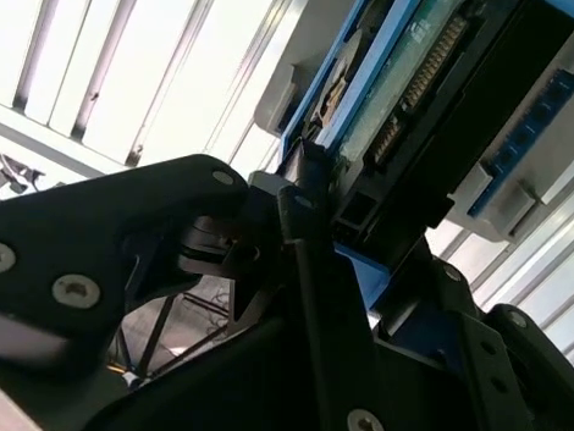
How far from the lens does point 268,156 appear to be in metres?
0.343

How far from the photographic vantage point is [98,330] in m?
0.066

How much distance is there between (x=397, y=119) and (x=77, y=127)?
0.956 ft

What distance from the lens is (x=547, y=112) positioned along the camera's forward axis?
284 millimetres

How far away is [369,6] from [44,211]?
149 millimetres

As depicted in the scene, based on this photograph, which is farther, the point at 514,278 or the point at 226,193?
the point at 514,278

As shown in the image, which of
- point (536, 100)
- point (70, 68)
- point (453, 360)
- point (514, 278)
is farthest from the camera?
point (514, 278)

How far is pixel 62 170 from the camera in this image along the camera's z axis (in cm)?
35.7

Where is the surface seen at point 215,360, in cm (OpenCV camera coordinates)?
(-1.1, 2.2, 7.4)

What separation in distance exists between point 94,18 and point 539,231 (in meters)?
0.343

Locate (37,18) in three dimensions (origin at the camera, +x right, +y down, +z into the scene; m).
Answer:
(-0.154, -0.121, 0.308)

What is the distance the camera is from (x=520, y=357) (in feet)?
0.347

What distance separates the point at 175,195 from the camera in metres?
0.098

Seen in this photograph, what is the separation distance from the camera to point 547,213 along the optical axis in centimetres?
35.1

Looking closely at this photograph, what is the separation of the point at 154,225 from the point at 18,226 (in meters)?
0.023

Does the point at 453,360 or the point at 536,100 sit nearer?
the point at 453,360

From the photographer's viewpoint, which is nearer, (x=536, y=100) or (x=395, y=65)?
(x=395, y=65)

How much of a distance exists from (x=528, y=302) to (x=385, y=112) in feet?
1.119

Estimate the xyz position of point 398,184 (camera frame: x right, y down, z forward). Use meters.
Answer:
(0.026, -0.007, 0.112)

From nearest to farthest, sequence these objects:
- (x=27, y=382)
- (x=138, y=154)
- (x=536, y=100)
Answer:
(x=27, y=382)
(x=536, y=100)
(x=138, y=154)

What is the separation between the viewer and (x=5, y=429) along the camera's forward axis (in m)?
0.063

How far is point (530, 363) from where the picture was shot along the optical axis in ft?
0.340

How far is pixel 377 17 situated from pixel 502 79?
8.4cm
